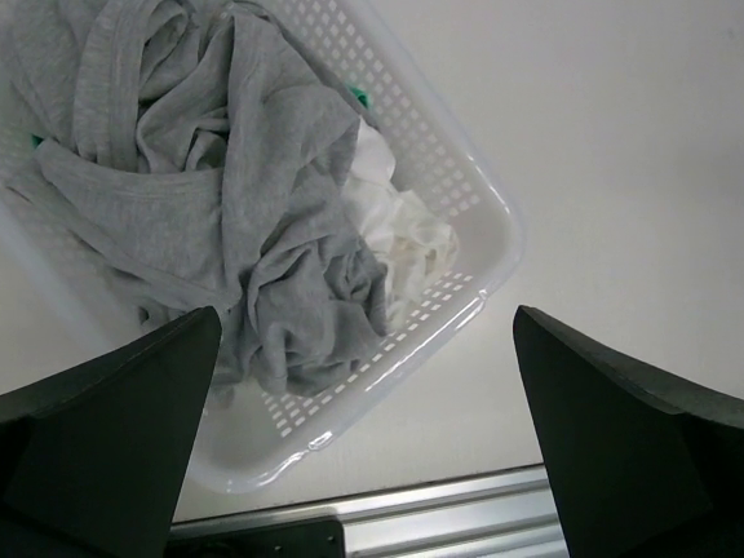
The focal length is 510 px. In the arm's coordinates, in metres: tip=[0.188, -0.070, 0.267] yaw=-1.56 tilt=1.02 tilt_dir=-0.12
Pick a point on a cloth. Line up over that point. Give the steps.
Cloth: at (194, 156)
Where the gripper would land: (318, 316)
Offset right in the image ≈ -0.067 m
Offset up in the image ≈ 0.083 m
Image right, in the arm's axes = (cos(yaw), sin(yaw)) = (cos(-1.56), sin(-1.56)) = (0.011, -1.000)
Image up, in the arm's axes = (-sin(yaw), cos(yaw)) = (1.000, 0.011)
Move = offset right × image right + offset up × image up = -0.067 × (0.011, -1.000) + 0.083 × (1.000, 0.011) = (0.082, 0.068) m
Goal = tip + move = (0.188, -0.070) + (0.082, 0.068) = (0.270, -0.002) m
Length of the move = √(0.082² + 0.068²) = 0.107 m
Lined up to begin with (within 0.02 m)? 0.107 ≥ 0.02, so no
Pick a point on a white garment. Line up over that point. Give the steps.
White garment: at (410, 240)
Where the gripper would land: (318, 316)
Offset right in the image ≈ 0.072 m
Offset up in the image ≈ 0.054 m
Image right, in the arm's axes = (cos(yaw), sin(yaw)) = (cos(-1.56), sin(-1.56)) = (0.011, -1.000)
Image up, in the arm's axes = (-sin(yaw), cos(yaw)) = (1.000, 0.011)
Move = offset right × image right + offset up × image up = 0.072 × (0.011, -1.000) + 0.054 × (1.000, 0.011) = (0.055, -0.071) m
Goal = tip + move = (0.188, -0.070) + (0.055, -0.071) = (0.243, -0.141) m
Length of the move = √(0.055² + (-0.071)²) = 0.090 m
Lined up to begin with (within 0.02 m)? 0.090 ≥ 0.02, so no
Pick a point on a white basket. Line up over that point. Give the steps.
White basket: at (248, 442)
Where the gripper would land: (318, 316)
Offset right in the image ≈ -0.038 m
Offset up in the image ≈ -0.075 m
Image right, in the arm's axes = (cos(yaw), sin(yaw)) = (cos(-1.56), sin(-1.56)) = (0.011, -1.000)
Image up, in the arm's axes = (-sin(yaw), cos(yaw)) = (1.000, 0.011)
Move = offset right × image right + offset up × image up = -0.038 × (0.011, -1.000) + (-0.075) × (1.000, 0.011) = (-0.075, 0.037) m
Goal = tip + move = (0.188, -0.070) + (-0.075, 0.037) = (0.113, -0.033) m
Length of the move = √((-0.075)² + 0.037²) = 0.084 m
Lined up to begin with (within 0.02 m)? 0.084 ≥ 0.02, so no
